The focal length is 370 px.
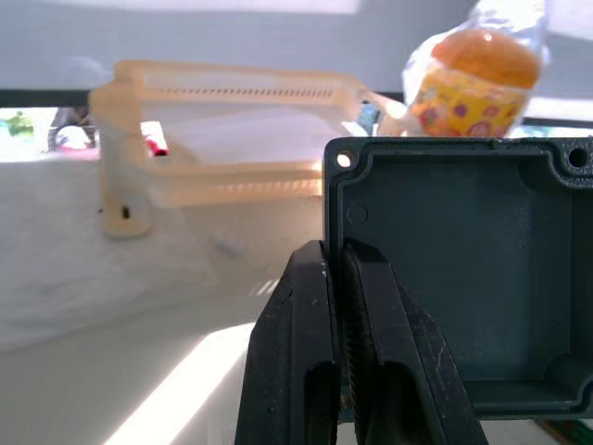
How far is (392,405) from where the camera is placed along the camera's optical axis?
0.061 meters

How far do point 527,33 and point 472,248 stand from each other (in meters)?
0.505

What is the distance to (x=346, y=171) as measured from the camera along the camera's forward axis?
0.093 m

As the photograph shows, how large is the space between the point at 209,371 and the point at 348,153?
9.53 inches

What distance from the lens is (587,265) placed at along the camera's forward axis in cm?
10.4

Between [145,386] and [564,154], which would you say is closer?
[564,154]

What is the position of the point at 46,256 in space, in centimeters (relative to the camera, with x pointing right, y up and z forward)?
(-23.9, -3.3, 34.1)

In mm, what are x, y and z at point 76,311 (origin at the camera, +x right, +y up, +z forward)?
(-184, -75, 299)

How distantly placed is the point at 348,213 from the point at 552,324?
7.1cm

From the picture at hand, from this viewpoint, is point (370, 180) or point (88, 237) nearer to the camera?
point (370, 180)

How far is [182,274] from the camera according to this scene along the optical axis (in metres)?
0.350

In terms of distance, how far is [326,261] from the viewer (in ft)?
0.282

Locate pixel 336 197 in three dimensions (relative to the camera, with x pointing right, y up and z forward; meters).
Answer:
(0.010, 0.006, 0.093)

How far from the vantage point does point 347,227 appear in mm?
104

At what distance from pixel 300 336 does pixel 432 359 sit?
0.073 ft

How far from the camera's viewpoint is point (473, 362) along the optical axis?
10.8 centimetres

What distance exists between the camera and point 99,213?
15.64 inches

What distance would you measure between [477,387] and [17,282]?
363mm

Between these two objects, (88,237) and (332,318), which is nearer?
(332,318)

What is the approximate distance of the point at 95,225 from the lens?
38.3 cm

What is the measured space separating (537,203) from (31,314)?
351 millimetres

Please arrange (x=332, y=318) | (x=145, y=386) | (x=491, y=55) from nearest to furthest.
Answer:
(x=332, y=318) → (x=145, y=386) → (x=491, y=55)

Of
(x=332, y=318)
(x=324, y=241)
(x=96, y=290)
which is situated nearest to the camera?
(x=332, y=318)
